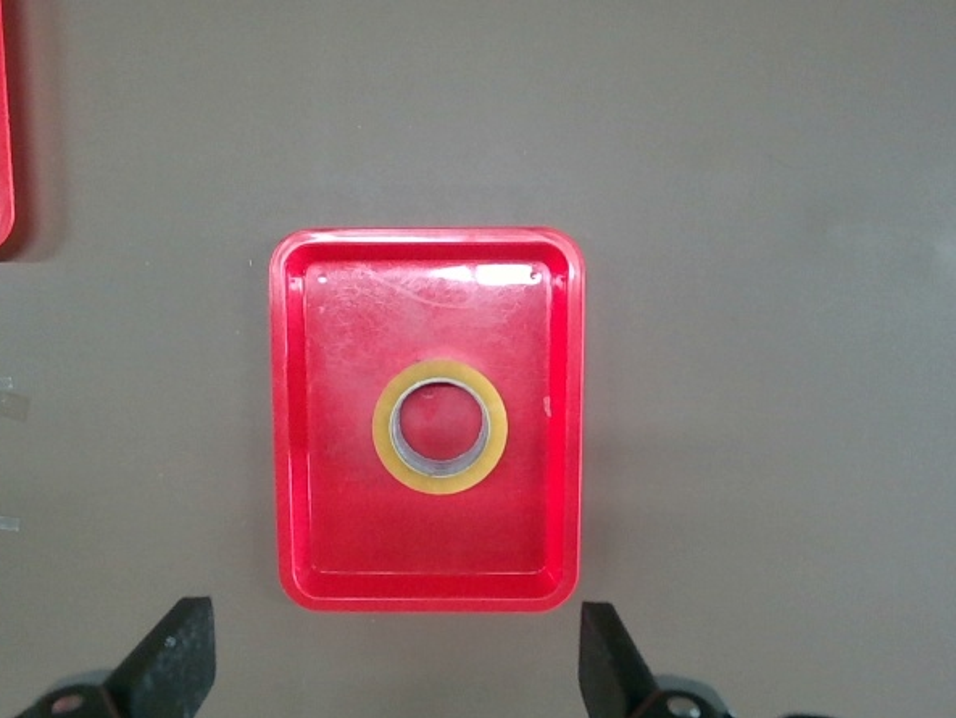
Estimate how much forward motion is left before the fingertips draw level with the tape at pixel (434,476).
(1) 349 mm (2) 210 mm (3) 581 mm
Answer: (1) 349 mm
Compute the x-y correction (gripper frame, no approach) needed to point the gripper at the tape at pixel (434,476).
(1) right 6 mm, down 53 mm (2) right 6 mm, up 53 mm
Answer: (1) right 6 mm, down 53 mm
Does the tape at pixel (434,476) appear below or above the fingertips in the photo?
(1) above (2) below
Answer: (1) above
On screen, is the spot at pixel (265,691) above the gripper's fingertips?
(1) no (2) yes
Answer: (1) no
